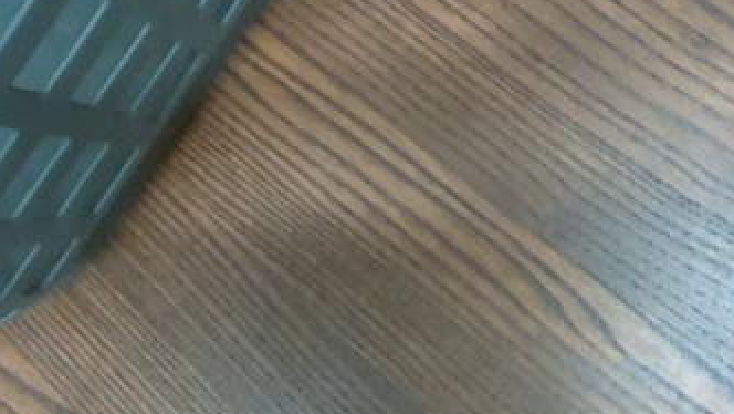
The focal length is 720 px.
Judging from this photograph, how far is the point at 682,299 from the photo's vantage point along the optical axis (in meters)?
0.24

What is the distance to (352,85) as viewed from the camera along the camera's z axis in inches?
10.43

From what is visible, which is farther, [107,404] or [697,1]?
[107,404]

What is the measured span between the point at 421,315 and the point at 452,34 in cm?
10.1

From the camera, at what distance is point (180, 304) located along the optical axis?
27.3 centimetres

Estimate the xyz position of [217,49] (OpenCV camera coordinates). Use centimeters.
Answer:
(-4.9, -5.2, 23.4)

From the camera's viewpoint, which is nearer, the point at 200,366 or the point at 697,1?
the point at 697,1

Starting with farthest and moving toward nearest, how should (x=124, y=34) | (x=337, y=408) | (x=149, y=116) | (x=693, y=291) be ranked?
(x=337, y=408), (x=693, y=291), (x=149, y=116), (x=124, y=34)

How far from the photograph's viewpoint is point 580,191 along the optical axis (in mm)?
248

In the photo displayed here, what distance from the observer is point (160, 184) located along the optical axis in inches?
10.91

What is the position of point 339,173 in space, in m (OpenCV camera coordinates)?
(-0.010, -0.012, 0.264)

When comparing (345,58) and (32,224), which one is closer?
(32,224)

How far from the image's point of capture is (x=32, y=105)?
157 mm

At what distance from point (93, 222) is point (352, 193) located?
0.295 ft

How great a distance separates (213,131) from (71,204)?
0.248 ft

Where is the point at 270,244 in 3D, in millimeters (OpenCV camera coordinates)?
(-36, 14, 268)

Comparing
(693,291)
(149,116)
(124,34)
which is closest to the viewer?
(124,34)

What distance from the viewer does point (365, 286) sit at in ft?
0.85

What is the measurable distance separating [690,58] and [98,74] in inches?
7.48

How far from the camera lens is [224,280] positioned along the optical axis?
271 millimetres

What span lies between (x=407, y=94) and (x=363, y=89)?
0.02 metres

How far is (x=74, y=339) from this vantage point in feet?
0.92

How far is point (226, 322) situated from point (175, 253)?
33 mm
